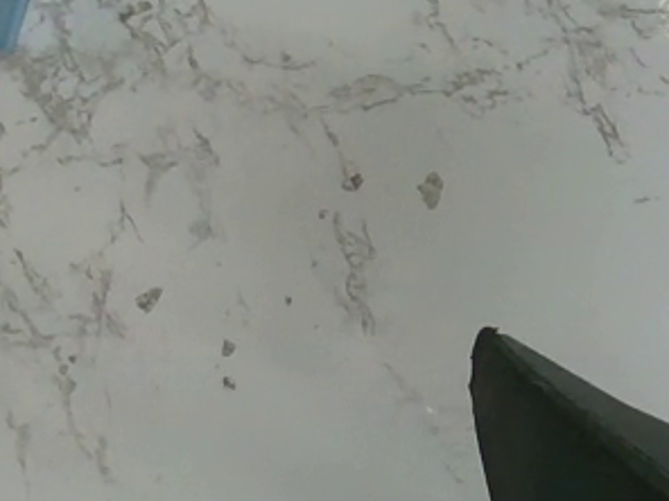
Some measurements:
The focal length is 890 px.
Prompt: Not the pixel distance, the real one: how far is the spot at pixel (548, 75) from the spot at pixel (222, 129)?
Response: ~10.6cm

Prompt: camera to the spot at pixel (548, 75) distance pls
Response: ~27.7cm

Prompt: Please compute the straight-line distance between the spot at pixel (150, 71) and the spot at pixel (475, 251).
Response: ~12.8cm

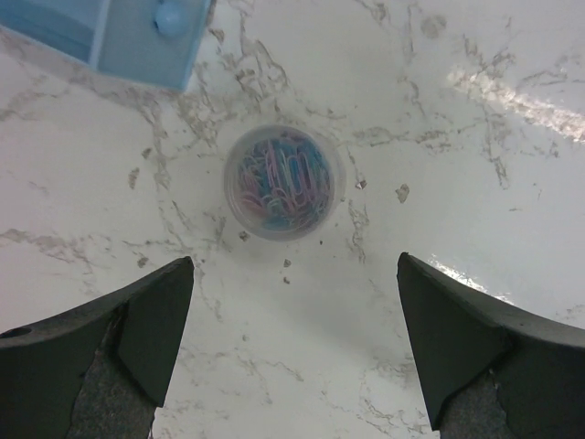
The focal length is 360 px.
Prompt: Not the pixel distance, the real one: how far is the spot at pixel (19, 223) from the spot at pixel (252, 16)?
Response: ~24.3cm

Prompt: camera to the spot at pixel (536, 195) distance pls
Response: ~19.8cm

Prompt: Please compute the straight-line distance between the spot at pixel (536, 195) and the spot at pixel (153, 337).
Response: ~20.5cm

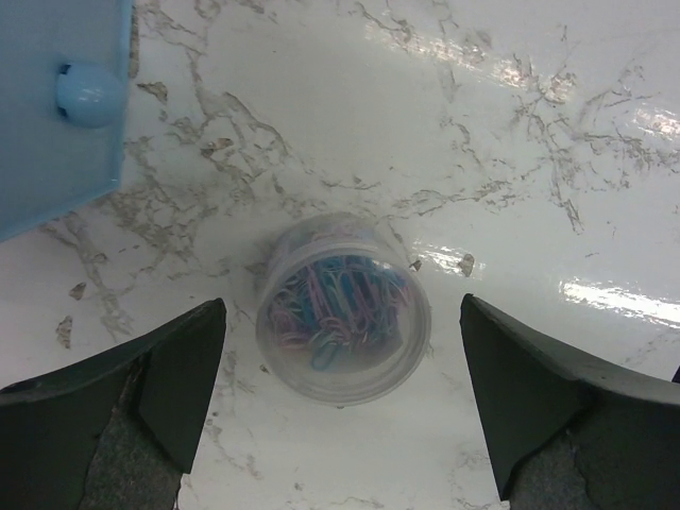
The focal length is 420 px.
Prompt: Not the pixel distance, the real one: how far is the spot at pixel (62, 371) from the spot at pixel (336, 27)?
Response: ~14.6cm

Prompt: camera to the spot at pixel (13, 400) distance pls
Response: ~6.3cm

Prompt: Please compute the straight-line distance between the spot at pixel (6, 294) and the spot at pixel (315, 160).
Response: ~14.4cm

